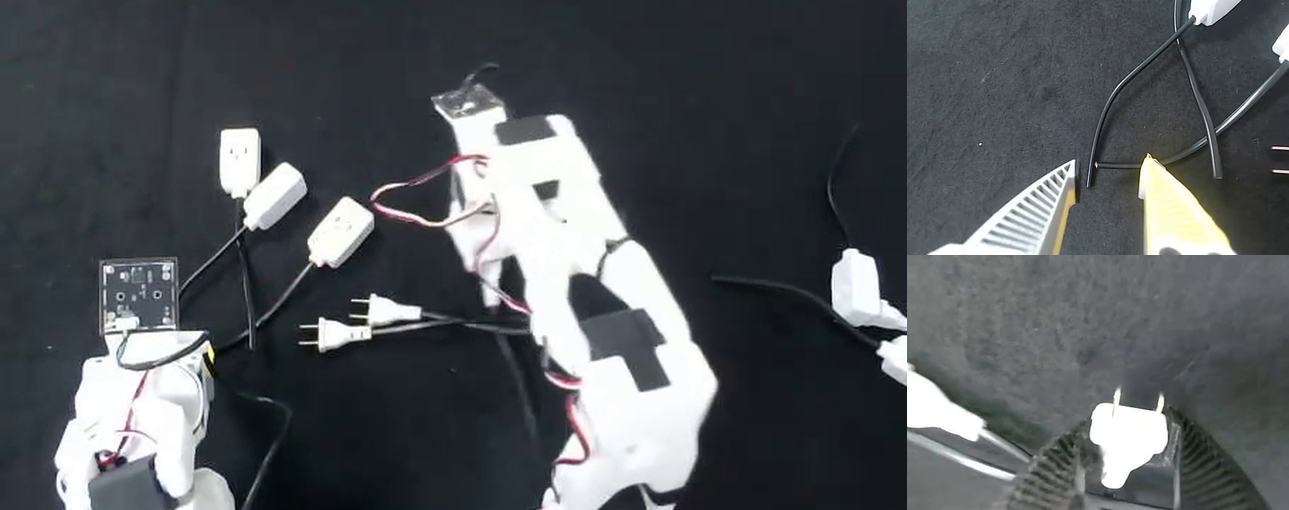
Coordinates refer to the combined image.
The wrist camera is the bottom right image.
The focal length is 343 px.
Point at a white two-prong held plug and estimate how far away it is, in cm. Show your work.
Position in the image: (1127, 435)
Edges: (1090, 438), (1167, 438)
Size in the image = 1167 - 1090 = 77 px
True size: about 2.6 cm
Depth = focal length * true size / size in the image = 343 * 2.6 / 77 = 11.6 cm
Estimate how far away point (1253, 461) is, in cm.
14.8
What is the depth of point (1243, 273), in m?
0.109
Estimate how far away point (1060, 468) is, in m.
0.100
